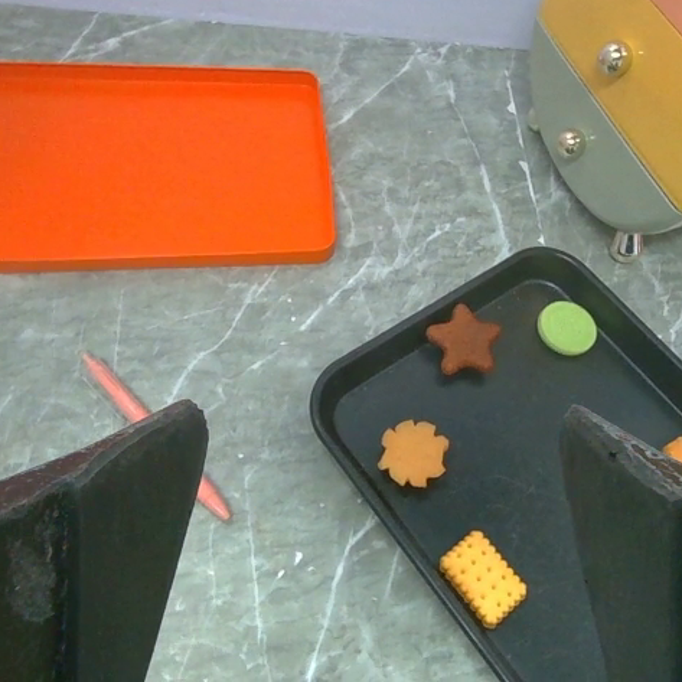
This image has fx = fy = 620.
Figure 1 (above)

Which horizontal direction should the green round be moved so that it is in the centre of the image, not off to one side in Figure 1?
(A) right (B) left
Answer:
B
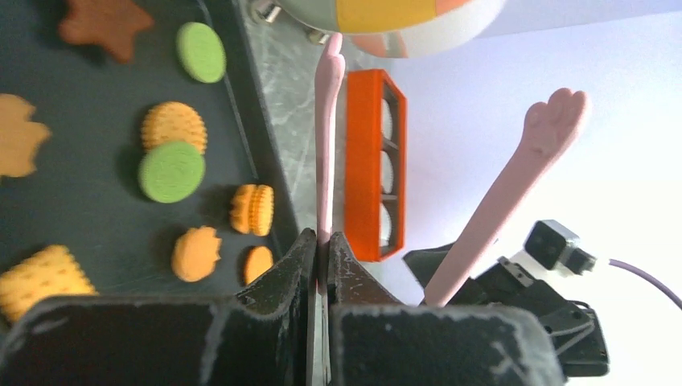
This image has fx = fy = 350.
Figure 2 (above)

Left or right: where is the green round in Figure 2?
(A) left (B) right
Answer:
A
